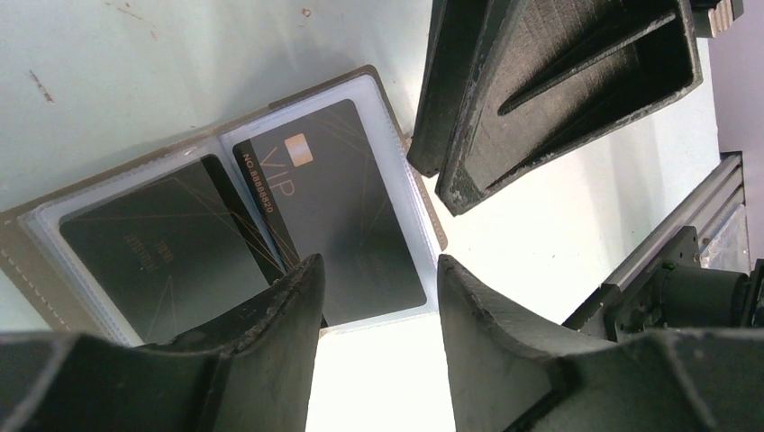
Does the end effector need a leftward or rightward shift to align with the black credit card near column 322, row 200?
Left.
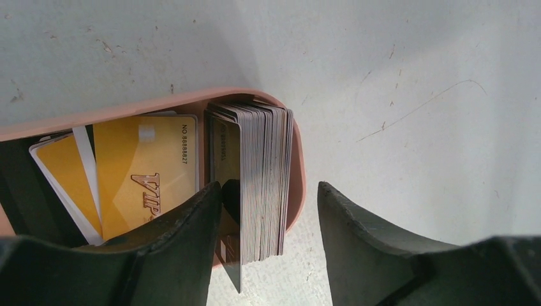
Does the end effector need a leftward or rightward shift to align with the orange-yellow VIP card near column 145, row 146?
Left.
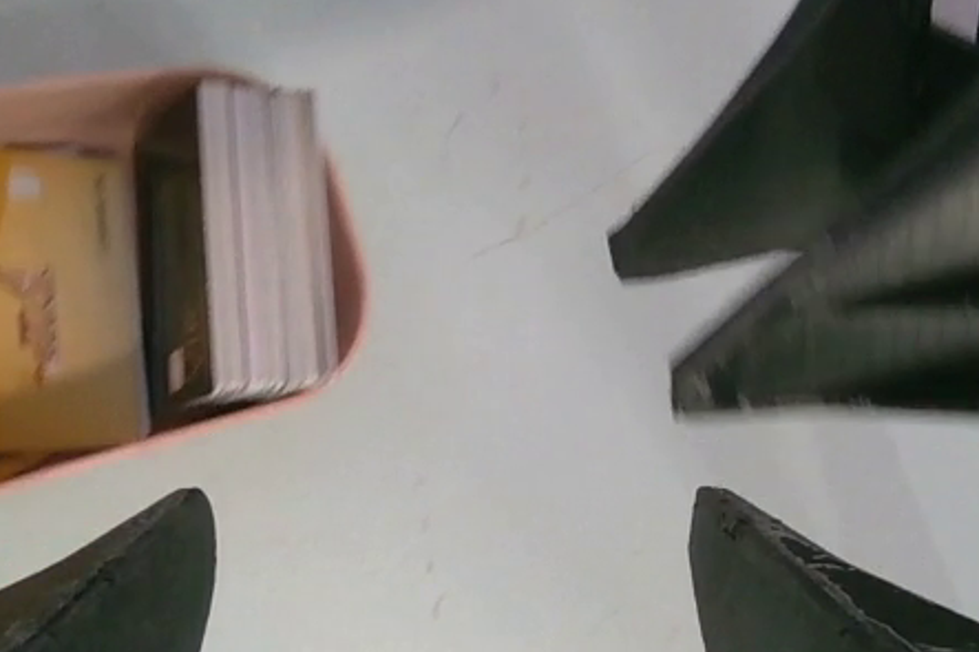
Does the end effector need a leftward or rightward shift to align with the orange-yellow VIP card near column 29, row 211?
Left.
